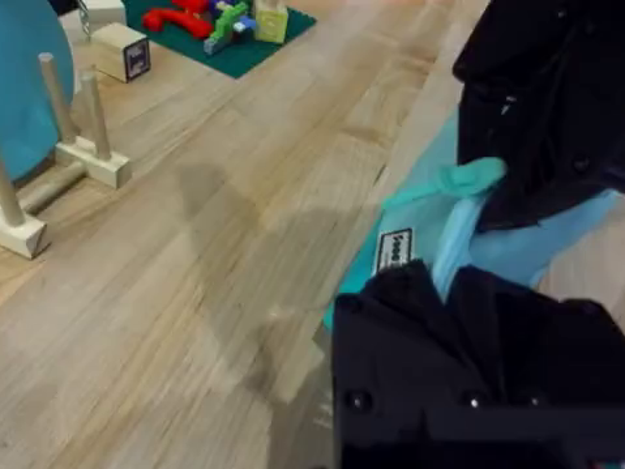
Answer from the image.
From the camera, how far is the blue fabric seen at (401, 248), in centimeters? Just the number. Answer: 22.0
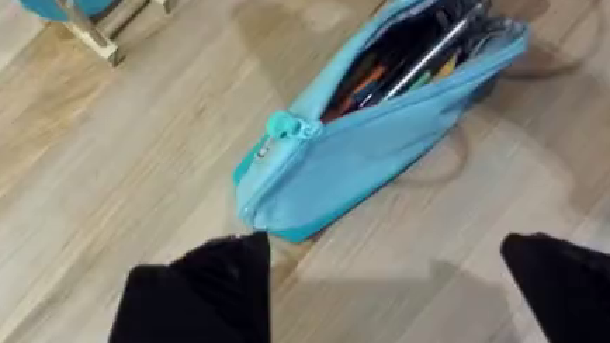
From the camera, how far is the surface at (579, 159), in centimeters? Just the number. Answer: 39.8
